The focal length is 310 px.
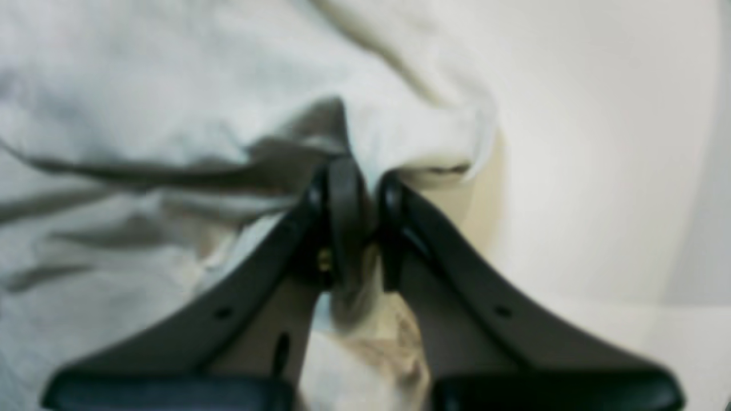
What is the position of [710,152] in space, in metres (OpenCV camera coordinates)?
(0.221, -0.035, 0.197)

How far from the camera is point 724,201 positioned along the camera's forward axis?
0.634 feet

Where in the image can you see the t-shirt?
[143, 85]

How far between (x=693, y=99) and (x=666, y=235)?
94 millimetres

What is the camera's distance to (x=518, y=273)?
0.623 feet

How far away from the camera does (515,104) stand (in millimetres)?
203

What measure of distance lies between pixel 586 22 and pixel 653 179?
0.114 metres

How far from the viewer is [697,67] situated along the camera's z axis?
20.5 centimetres

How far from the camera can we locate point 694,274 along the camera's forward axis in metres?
0.188

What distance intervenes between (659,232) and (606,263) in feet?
0.132

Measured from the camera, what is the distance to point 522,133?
0.201m

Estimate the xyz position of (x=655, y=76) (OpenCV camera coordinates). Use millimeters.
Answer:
(192, -86, 204)

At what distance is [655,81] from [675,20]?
1.95 inches

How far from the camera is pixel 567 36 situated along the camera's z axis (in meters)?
0.209

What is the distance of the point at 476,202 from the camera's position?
196mm
